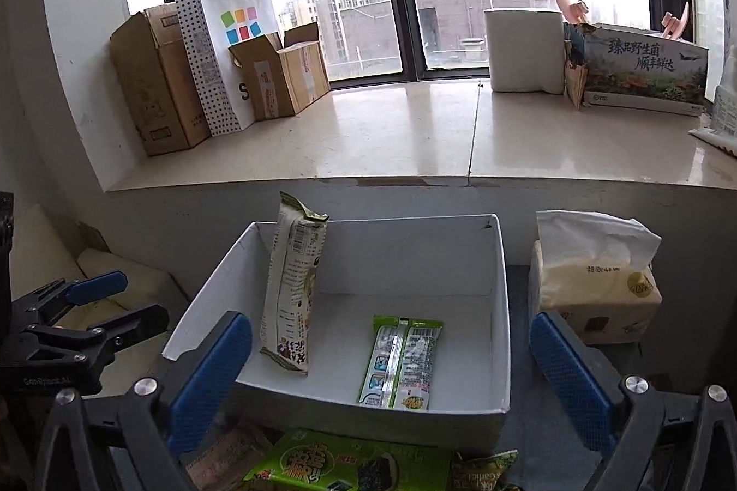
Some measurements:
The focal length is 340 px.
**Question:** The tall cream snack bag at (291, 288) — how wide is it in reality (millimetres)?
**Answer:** 51 mm

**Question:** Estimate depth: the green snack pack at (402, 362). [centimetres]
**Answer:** 31.5 cm

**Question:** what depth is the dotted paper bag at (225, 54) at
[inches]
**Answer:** 26.3 in

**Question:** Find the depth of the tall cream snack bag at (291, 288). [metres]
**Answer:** 0.322 m

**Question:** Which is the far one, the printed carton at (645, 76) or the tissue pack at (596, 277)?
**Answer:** The printed carton

